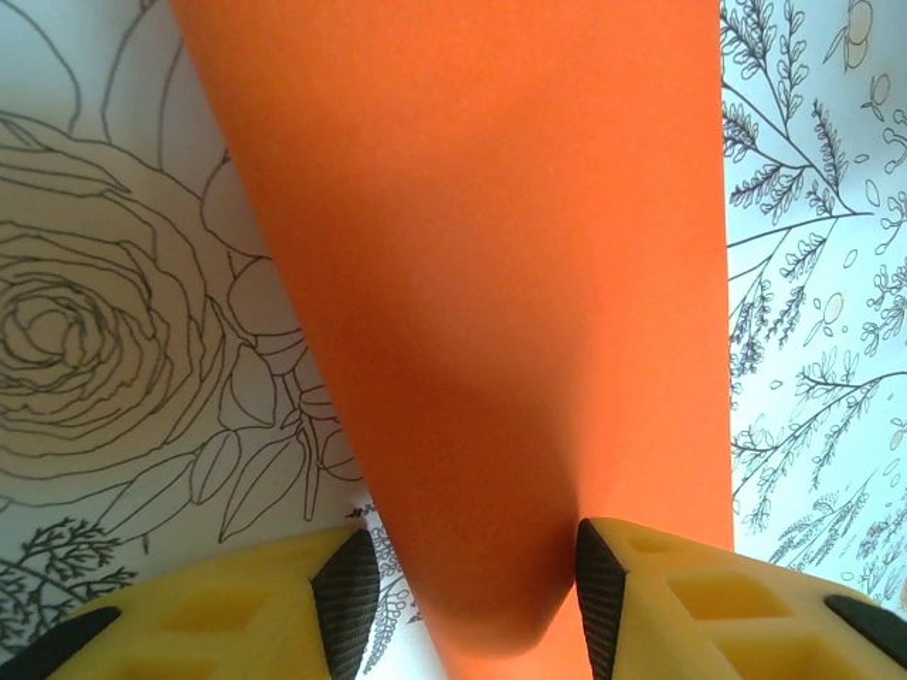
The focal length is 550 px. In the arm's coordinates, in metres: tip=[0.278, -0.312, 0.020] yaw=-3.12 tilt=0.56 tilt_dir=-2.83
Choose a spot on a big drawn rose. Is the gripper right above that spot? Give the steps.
Big drawn rose: at (121, 333)
Spot straight below the gripper: (468, 542)
Offset right in the picture ≈ -0.044 m
Offset up in the picture ≈ 0.043 m
Picture right, in the arm's axes = (cos(yaw), sin(yaw)) = (cos(-3.12), sin(-3.12)) = (-1.000, -0.022)
Picture up, in the arm's axes = (-sin(yaw), cos(yaw)) = (0.022, -1.000)
Move = offset right * picture right + offset up * picture up = -0.044 * (-1.000, -0.022) + 0.043 * (0.022, -1.000) = (0.045, -0.042) m
New position = tip + move = (0.278, -0.312) + (0.045, -0.042) = (0.323, -0.354) m
Length of the move = sqrt(0.045^2 + (-0.042)^2) = 0.062 m
Lined up (within 0.02 m)? 0.062 >= 0.02, so no
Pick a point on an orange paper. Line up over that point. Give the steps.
Orange paper: at (483, 180)
Spot straight below the gripper: (468, 542)
Offset right in the picture ≈ 0.003 m
Offset up in the picture ≈ 0.059 m
Picture right, in the arm's axes = (cos(yaw), sin(yaw)) = (cos(-3.12), sin(-3.12)) = (-1.000, -0.022)
Picture up, in the arm's axes = (-sin(yaw), cos(yaw)) = (0.022, -1.000)
Move = offset right * picture right + offset up * picture up = 0.003 * (-1.000, -0.022) + 0.059 * (0.022, -1.000) = (-0.002, -0.059) m
New position = tip + move = (0.278, -0.312) + (-0.002, -0.059) = (0.276, -0.371) m
Length of the move = sqrt((-0.002)^2 + (-0.059)^2) = 0.059 m
Lined up to begin with (within 0.02 m)? 0.059 >= 0.02, so no
